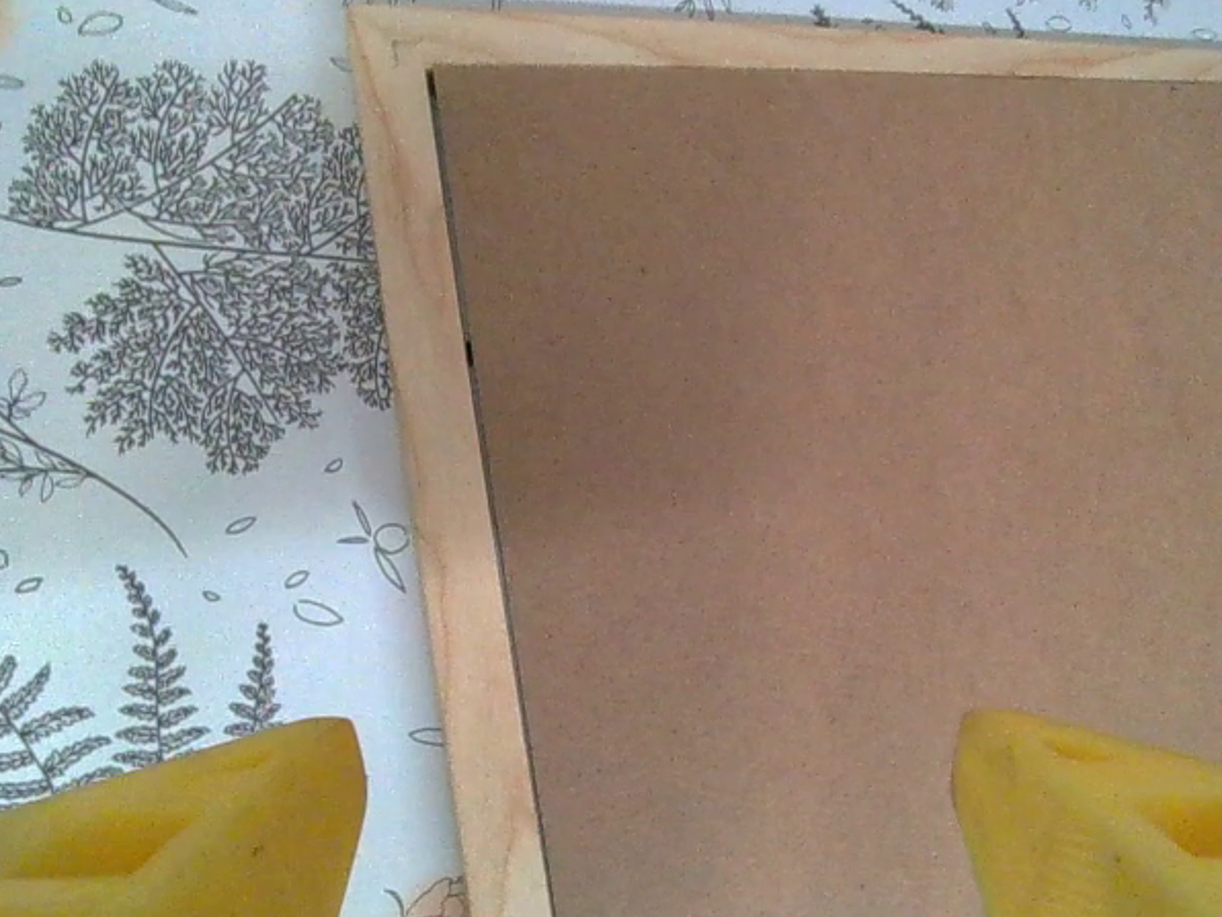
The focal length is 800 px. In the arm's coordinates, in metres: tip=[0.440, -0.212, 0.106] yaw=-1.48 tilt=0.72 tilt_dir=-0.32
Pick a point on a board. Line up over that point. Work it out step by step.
Board: at (851, 446)
Going straight down, the gripper lands at: (528, 694)
Error right in the picture ≈ 0.076 m
Error up in the picture ≈ 0.056 m
Picture right, in the arm's axes = (cos(yaw), sin(yaw)) = (cos(-1.48), sin(-1.48)) = (0.091, -0.996)
Picture up, in the arm's axes = (-sin(yaw), cos(yaw)) = (0.996, 0.091)
Move = error right × picture right + error up × picture up = 0.076 × (0.091, -0.996) + 0.056 × (0.996, 0.091) = (0.063, -0.071) m
New position = tip + move = (0.440, -0.212) + (0.063, -0.071) = (0.503, -0.283) m
Distance to move = √(0.063² + (-0.071)²) = 0.095 m
Already lined up (within 0.02 m)? 0.095 ≥ 0.02, so no
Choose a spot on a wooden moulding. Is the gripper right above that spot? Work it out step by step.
Wooden moulding: at (400, 42)
Going straight down, the gripper lands at: (528, 694)
Error right in the picture ≈ -0.033 m
Error up in the picture ≈ 0.149 m
Picture right, in the arm's axes = (cos(yaw), sin(yaw)) = (cos(-1.48), sin(-1.48)) = (0.091, -0.996)
Picture up, in the arm's axes = (-sin(yaw), cos(yaw)) = (0.996, 0.091)
Move = error right × picture right + error up × picture up = -0.033 × (0.091, -0.996) + 0.149 × (0.996, 0.091) = (0.145, 0.046) m
New position = tip + move = (0.440, -0.212) + (0.145, 0.046) = (0.585, -0.166) m
Distance to move = √(0.145² + 0.046²) = 0.152 m
Lined up (within 0.02 m)? 0.152 ≥ 0.02, so no
